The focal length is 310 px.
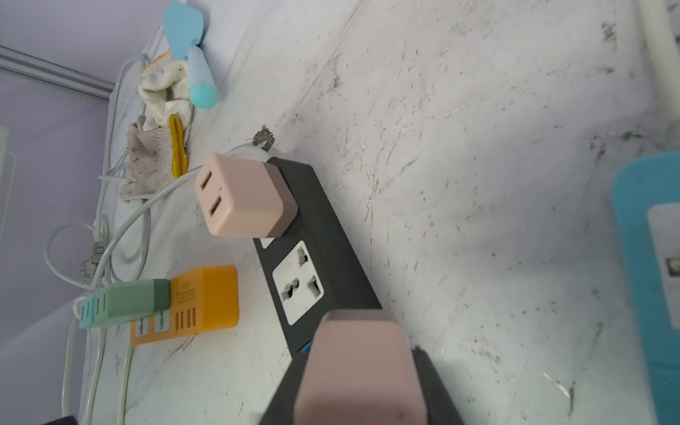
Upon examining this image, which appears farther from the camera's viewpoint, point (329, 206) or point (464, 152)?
point (329, 206)

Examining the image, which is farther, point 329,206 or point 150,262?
point 150,262

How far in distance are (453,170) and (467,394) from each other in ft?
0.330

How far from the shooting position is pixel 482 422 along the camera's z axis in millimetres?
146

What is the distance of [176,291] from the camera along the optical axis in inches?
11.57

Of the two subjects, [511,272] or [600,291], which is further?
[511,272]

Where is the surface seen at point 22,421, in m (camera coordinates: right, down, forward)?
(-0.509, 0.313, 0.564)

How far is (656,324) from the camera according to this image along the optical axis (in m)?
0.088

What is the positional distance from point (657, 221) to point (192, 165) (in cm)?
39.0

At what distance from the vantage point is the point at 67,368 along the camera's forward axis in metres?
0.533

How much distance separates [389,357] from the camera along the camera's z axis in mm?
73

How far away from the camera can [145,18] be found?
0.525 m

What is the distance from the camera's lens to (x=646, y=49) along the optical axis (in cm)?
11.2

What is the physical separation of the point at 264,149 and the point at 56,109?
62.4 cm

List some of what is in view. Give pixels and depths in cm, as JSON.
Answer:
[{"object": "pink plug", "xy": [359, 400], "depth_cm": 6.3}]

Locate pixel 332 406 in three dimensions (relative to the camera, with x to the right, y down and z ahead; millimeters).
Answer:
(-1, 34, 63)

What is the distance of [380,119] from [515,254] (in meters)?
0.106

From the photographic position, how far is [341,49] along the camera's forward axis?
22.3cm
